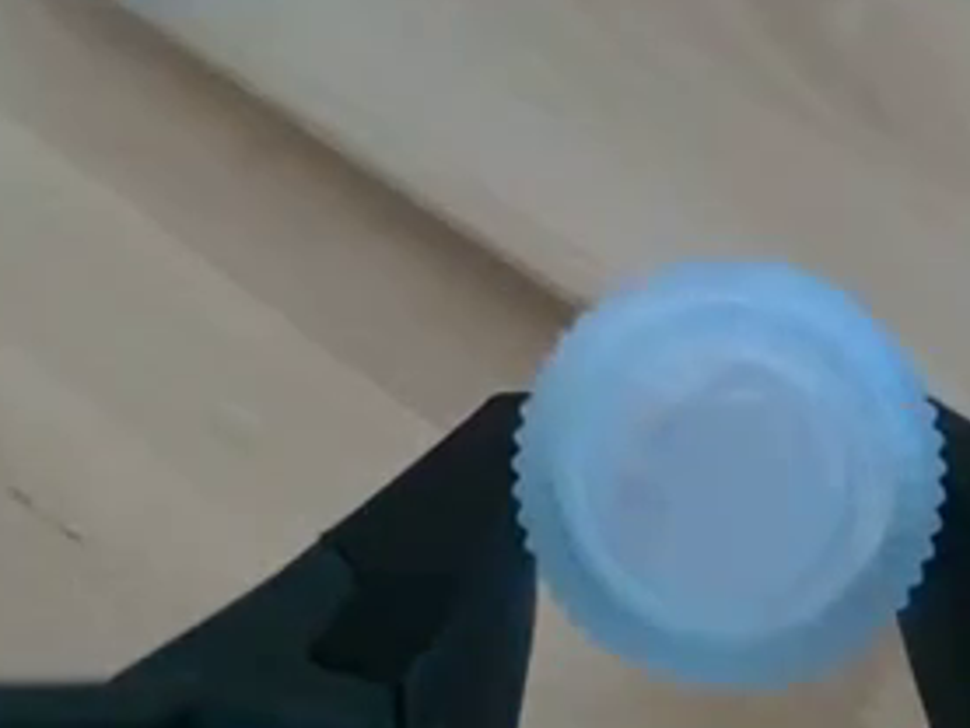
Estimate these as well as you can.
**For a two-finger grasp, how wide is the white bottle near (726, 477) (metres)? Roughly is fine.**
0.03 m

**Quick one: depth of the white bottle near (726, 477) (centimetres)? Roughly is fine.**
8 cm

